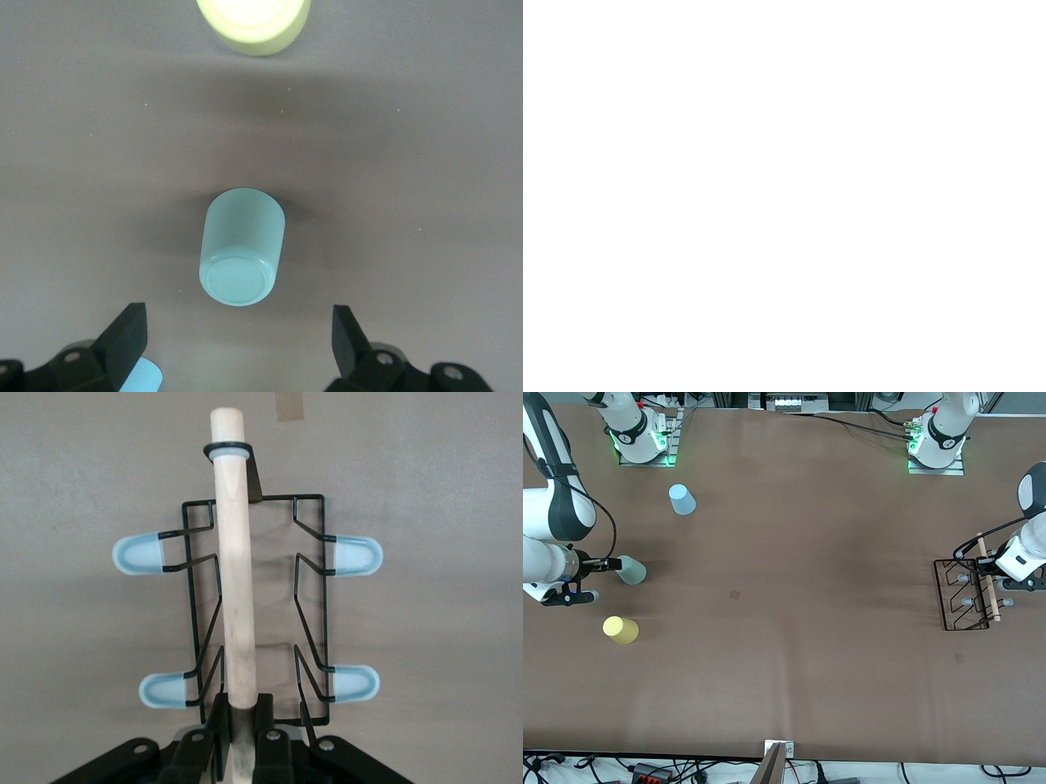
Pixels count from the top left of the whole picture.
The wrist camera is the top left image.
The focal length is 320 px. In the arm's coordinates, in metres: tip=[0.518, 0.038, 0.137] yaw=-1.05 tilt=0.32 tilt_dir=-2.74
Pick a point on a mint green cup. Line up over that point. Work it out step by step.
Mint green cup: pixel (242, 246)
Where the gripper would land: (252, 231)
Offset right in the picture ≈ -0.006 m
Offset up in the picture ≈ -0.004 m
Picture right, in the arm's axes = (cos(yaw), sin(yaw)) = (cos(-1.05), sin(-1.05)) = (0.498, -0.867)
Picture up, in the arm's axes = (-sin(yaw), cos(yaw)) = (0.867, 0.498)
Move = offset right × picture right + offset up × picture up = -0.006 × (0.498, -0.867) + (-0.004) × (0.867, 0.498) = (-0.006, 0.003) m
Target = tip + move = (0.518, 0.038) + (-0.006, 0.003) = (0.512, 0.041) m
Length of the move = √((-0.006)² + 0.003²) = 0.007 m
Lined up before the move (within 0.02 m)? 0.007 < 0.02, so yes
